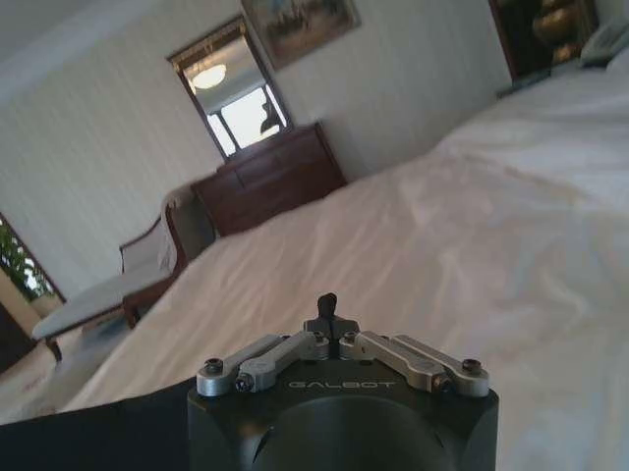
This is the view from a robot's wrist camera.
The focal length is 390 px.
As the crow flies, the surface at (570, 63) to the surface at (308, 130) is 1.69 m.
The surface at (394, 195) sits 1.16 m from the camera.
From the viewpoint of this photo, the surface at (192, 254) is 3.17 m away.
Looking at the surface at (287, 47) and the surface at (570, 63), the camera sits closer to the surface at (570, 63).
